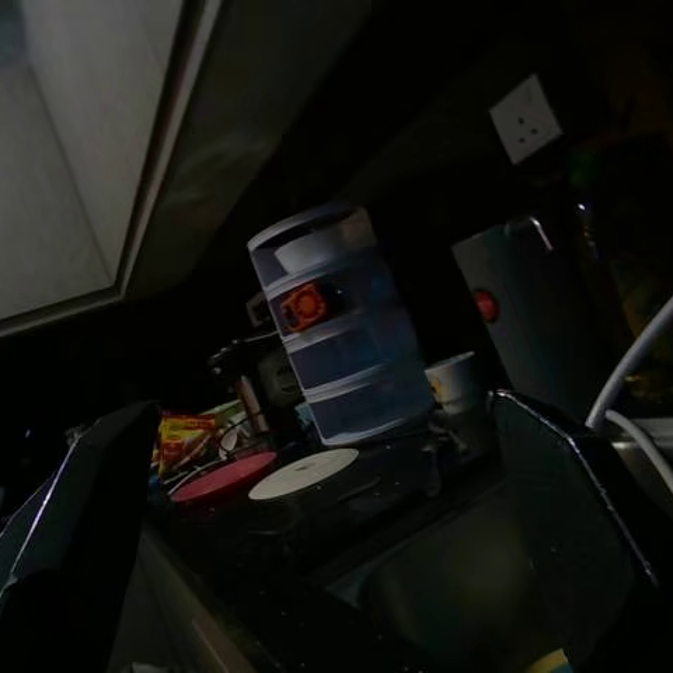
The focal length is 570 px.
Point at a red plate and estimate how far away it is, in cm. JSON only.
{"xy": [243, 473], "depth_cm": 102.9}
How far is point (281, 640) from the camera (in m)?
0.374
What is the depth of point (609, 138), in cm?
60.7
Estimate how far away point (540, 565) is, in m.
0.097
